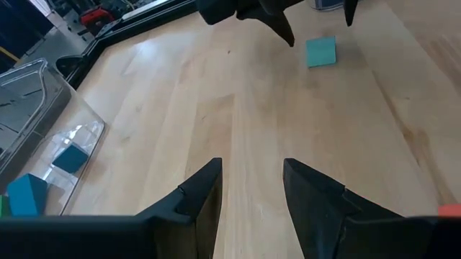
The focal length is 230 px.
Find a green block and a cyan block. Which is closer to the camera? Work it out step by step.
Green block: pixel (320, 47), depth ≈ 24.1 cm
Cyan block: pixel (70, 159), depth ≈ 29.2 cm
Compare the depths: 24.1 < 29.2
Closer to the camera: green block
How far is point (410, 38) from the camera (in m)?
0.226
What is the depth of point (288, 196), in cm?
10.0
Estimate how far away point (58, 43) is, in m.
3.700
